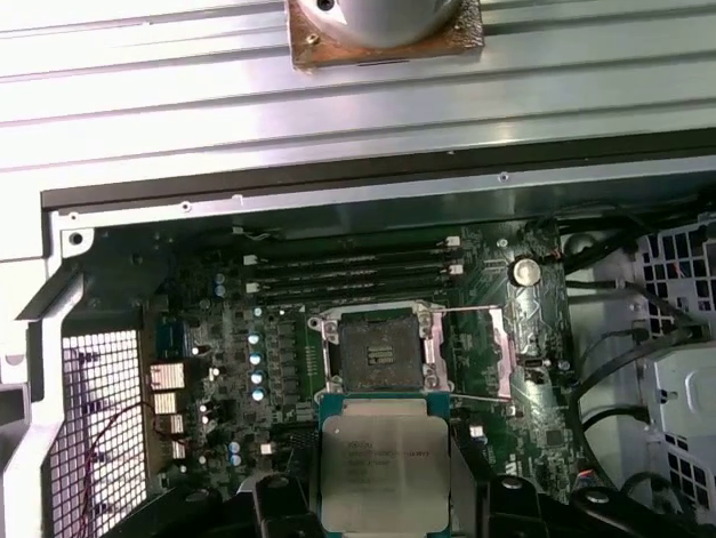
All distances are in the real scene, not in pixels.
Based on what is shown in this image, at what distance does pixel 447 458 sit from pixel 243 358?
0.220 m

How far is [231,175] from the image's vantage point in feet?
0.639

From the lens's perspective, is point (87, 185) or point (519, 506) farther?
point (87, 185)

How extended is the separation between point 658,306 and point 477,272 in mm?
131

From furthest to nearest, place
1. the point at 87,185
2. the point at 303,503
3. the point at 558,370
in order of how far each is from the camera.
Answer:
the point at 558,370, the point at 87,185, the point at 303,503

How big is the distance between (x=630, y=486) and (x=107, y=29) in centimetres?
53.9

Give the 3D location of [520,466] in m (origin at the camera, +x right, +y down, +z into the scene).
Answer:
(0.119, 0.145, 0.329)

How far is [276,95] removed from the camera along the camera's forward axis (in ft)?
1.224

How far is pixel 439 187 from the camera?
0.194m

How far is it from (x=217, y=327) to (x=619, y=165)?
0.277 m

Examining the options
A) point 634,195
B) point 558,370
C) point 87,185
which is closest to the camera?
point 87,185

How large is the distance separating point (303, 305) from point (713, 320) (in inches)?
10.55

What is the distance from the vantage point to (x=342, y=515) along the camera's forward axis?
0.149 m

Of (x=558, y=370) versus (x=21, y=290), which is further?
(x=558, y=370)

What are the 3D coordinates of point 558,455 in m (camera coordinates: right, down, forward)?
(0.147, 0.137, 0.329)

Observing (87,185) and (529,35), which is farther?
(529,35)

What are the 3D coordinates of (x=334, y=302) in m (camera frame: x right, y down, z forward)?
(-0.018, 0.025, 0.339)

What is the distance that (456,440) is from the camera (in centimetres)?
14.3

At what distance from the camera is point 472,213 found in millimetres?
306

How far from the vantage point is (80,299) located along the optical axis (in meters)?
0.212

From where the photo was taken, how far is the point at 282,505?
0.321 ft

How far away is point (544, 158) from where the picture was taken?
193mm

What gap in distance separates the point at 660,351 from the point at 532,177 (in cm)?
14.9
